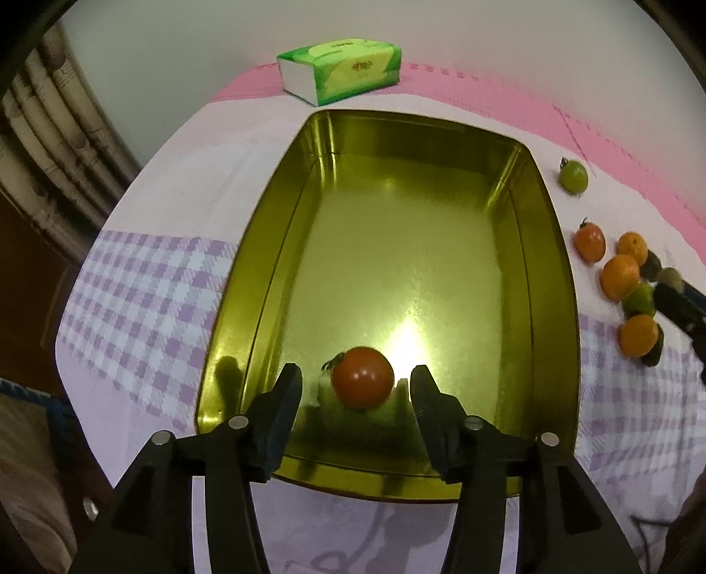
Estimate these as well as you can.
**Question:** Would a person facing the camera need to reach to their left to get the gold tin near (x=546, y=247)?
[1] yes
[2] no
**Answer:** [1] yes

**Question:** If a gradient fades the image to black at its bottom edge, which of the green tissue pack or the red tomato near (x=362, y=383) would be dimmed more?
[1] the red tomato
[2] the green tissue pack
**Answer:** [1] the red tomato

